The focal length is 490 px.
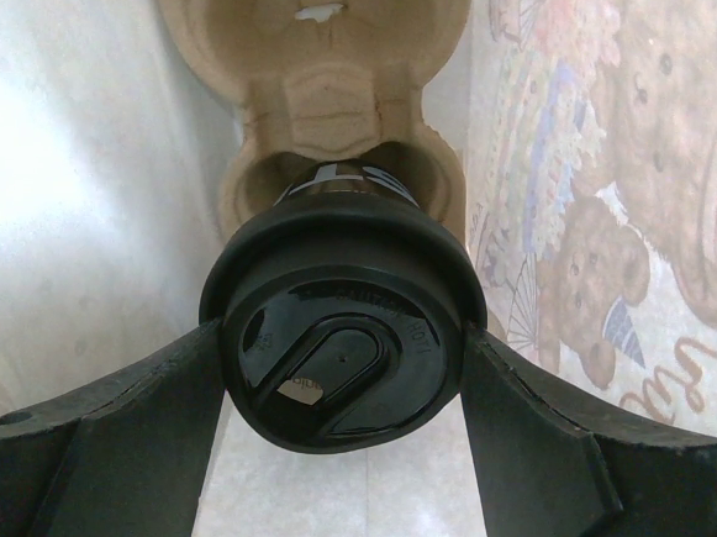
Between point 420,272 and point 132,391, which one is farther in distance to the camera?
point 420,272

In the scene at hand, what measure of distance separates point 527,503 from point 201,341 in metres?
0.084

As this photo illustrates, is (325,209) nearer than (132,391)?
No

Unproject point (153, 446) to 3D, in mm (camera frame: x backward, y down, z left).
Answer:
(-95, 35, 40)

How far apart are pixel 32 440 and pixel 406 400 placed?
10.5cm

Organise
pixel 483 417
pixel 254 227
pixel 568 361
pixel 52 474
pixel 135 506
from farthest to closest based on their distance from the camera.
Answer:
pixel 568 361, pixel 254 227, pixel 483 417, pixel 135 506, pixel 52 474

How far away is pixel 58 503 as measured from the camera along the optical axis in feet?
0.215

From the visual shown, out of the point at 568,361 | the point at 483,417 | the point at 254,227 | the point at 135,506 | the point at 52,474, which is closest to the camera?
the point at 52,474

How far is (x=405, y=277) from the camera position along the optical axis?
0.413ft

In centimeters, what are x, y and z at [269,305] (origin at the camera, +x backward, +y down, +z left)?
(-13.2, 1.0, 2.4)

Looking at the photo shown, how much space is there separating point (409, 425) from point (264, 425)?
1.77 inches

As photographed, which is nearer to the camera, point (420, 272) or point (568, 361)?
point (420, 272)

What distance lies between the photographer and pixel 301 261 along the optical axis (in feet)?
0.416

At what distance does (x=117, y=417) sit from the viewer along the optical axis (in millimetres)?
81

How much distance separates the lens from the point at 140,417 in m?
0.089

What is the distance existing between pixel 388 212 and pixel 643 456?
0.303 feet

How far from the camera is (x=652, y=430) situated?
2.78 inches

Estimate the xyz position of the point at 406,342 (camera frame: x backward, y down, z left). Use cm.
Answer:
(-13.8, 2.1, -1.4)

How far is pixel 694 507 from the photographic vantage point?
4.8 cm

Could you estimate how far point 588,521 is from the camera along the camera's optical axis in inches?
2.49

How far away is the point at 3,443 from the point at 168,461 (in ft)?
0.165

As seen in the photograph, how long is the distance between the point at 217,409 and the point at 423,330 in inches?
2.46

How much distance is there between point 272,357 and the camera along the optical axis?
14.1 cm
